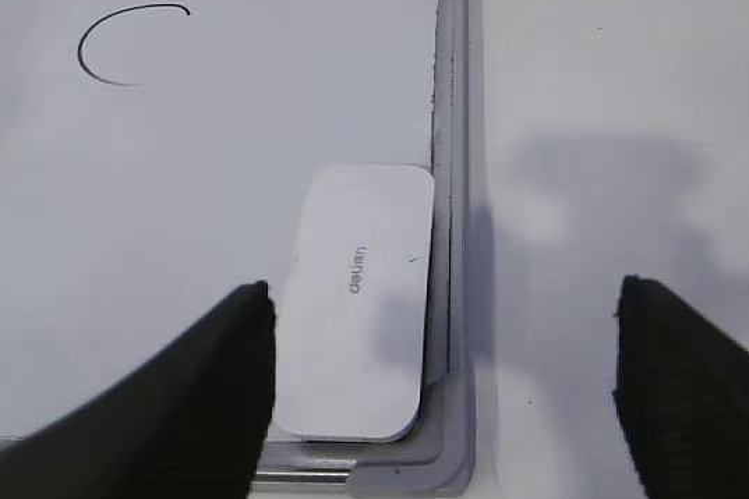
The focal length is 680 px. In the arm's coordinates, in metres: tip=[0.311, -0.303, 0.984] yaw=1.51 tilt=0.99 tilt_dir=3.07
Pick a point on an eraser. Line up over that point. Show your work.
Eraser: pixel (354, 303)
Spot straight below the gripper: (434, 482)
Gap right in the image: about -0.032 m
Gap up in the image: about 0.067 m
Image right, in the arm's axes = (cos(yaw), sin(yaw)) = (cos(1.51), sin(1.51)) = (0.061, 0.998)
Image up, in the arm's axes = (-sin(yaw), cos(yaw)) = (-0.998, 0.061)
Move = gap right * image right + gap up * image up = -0.032 * (0.061, 0.998) + 0.067 * (-0.998, 0.061) = (-0.069, -0.028) m
New position = tip + move = (0.311, -0.303) + (-0.069, -0.028) = (0.242, -0.331) m
Length of the move = sqrt((-0.069)^2 + (-0.028)^2) = 0.074 m
Already lined up (within 0.02 m)? 0.074 >= 0.02, so no
